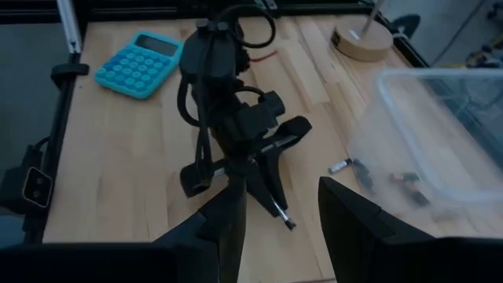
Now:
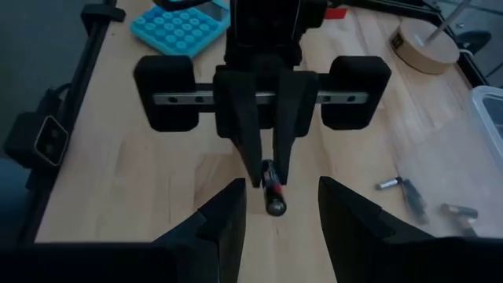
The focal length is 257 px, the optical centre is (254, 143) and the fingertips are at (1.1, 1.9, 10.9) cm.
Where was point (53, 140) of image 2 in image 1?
[39, 186]
